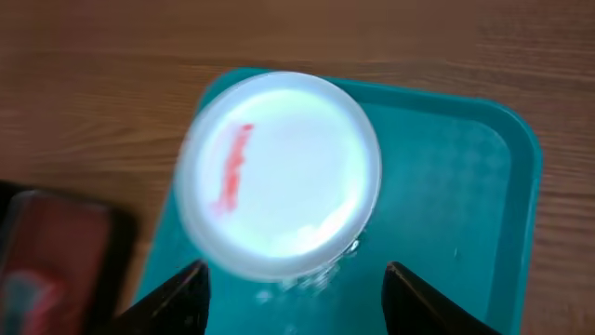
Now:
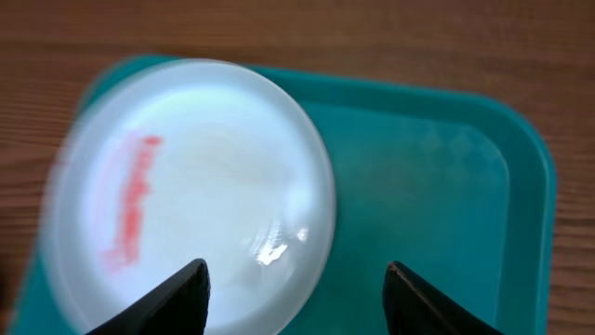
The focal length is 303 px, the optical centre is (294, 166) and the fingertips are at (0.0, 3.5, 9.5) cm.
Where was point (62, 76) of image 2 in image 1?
[186, 81]
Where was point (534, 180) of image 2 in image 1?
[527, 161]
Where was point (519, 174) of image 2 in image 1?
[516, 157]
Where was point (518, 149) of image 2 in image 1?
[516, 139]
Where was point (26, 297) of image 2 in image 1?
[159, 231]
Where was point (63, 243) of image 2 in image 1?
[186, 195]
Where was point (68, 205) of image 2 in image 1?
[189, 169]
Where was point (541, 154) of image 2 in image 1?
[533, 144]
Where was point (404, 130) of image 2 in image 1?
[435, 125]
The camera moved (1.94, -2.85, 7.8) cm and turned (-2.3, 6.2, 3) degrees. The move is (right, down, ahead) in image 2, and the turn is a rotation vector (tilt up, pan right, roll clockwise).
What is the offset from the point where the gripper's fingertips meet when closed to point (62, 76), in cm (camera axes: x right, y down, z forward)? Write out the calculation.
Same point in image 1: (186, 81)
Lens distortion: small
With the camera's turn undone = (186, 81) rotated by (2.3, -6.2, -3) degrees = (141, 70)
Shift in x = 141 − 62 = 79 px
Pixels from centre = 141 − 294 = -153 px
Depth = (focal length × move right − pixels from centre × move ahead) / shift = (303 × 1.94 − (-153) × 7.8) / 79 = (587.82 − (-1193.4)) / 79 = 1781.22 / 79 = 22.5 cm
Right of the camera ≈ -17.5 cm
Down from the camera ≈ -6.8 cm
Offset = (right, down, depth) − fingertips = (-17.5, -6.8, 22.5) − (0.0, 3.5, 9.5) = (-17.5, -10.3, 13.0) cm
Would closing now pinch that exact spot? no
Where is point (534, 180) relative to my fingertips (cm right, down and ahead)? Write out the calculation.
Same point in image 1: (527, 161)
Lens distortion: small
With the camera's turn undone = (527, 161) rotated by (2.3, -6.2, -3) degrees = (478, 139)
Shift in x = 478 − 534 = -56 px
Pixels from centre = 478 − 294 = 184 px
Depth = (focal length × move right − pixels from centre × move ahead) / shift = (303 × 1.94 − 184 × 7.8) / (-56) = (587.82 − 1435.2) / (-56) = -847.38 / (-56) = 15.1 cm
Right of the camera ≈ 12.1 cm
Down from the camera ≈ 0.7 cm
Offset = (right, down, depth) − fingertips = (12.1, 0.7, 15.1) − (0.0, 3.5, 9.5) = (12.1, -2.8, 5.6) cm
Would closing now pinch that exact spot? no
